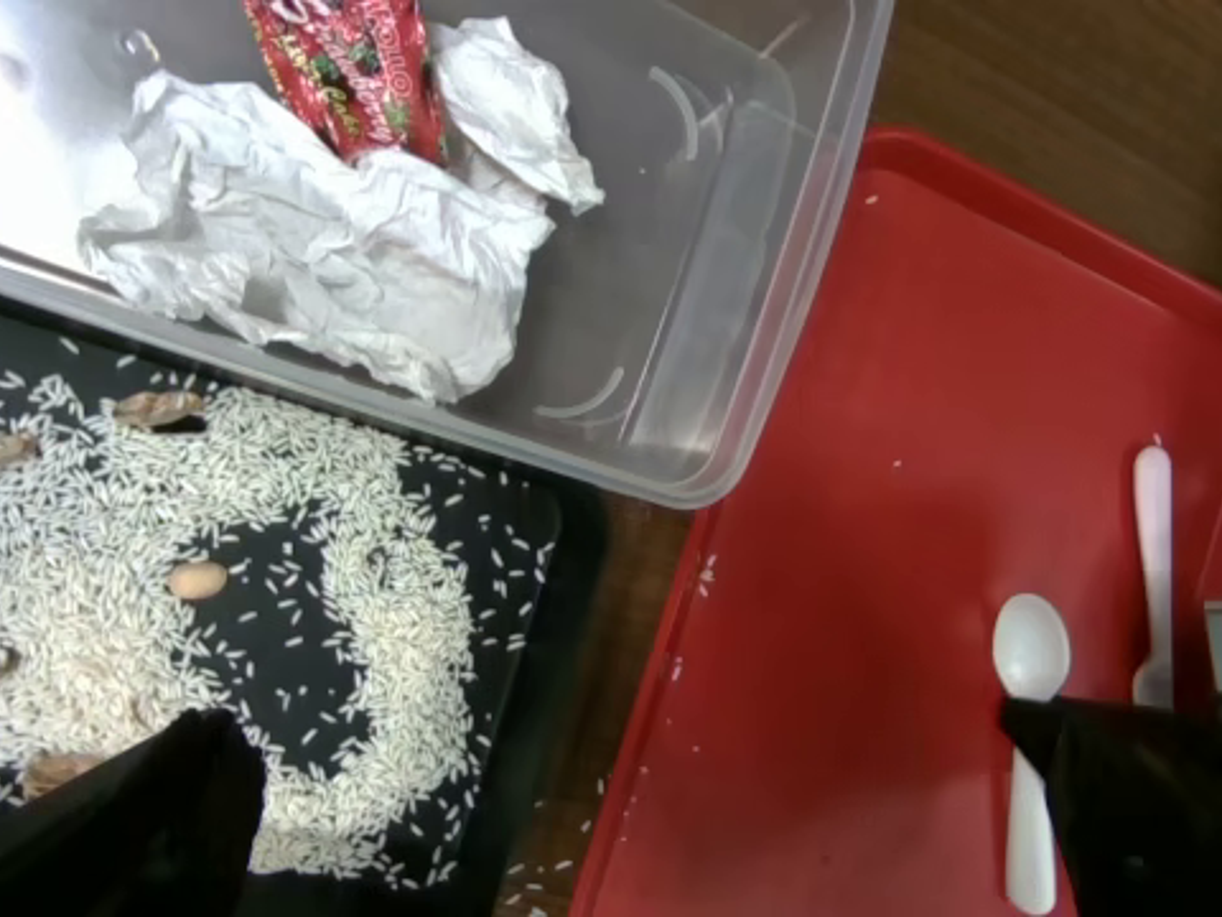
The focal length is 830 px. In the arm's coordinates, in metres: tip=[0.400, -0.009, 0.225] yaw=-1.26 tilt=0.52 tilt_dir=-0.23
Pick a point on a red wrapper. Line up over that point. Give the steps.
Red wrapper: pixel (344, 47)
Going straight down, the gripper lands at: (479, 538)
Gap right in the picture ≈ -0.049 m
Gap up in the picture ≈ 0.166 m
Picture right, in the arm's axes = (cos(yaw), sin(yaw)) = (cos(-1.26), sin(-1.26)) = (0.306, -0.952)
Picture up, in the arm's axes = (-sin(yaw), cos(yaw)) = (0.952, 0.306)
Move = gap right * picture right + gap up * picture up = -0.049 * (0.306, -0.952) + 0.166 * (0.952, 0.306) = (0.143, 0.097) m
Target = tip + move = (0.400, -0.009) + (0.143, 0.097) = (0.543, 0.088) m
Length of the move = sqrt(0.143^2 + 0.097^2) = 0.173 m
Lined up before moving (within 0.02 m)? 0.173 >= 0.02, so no
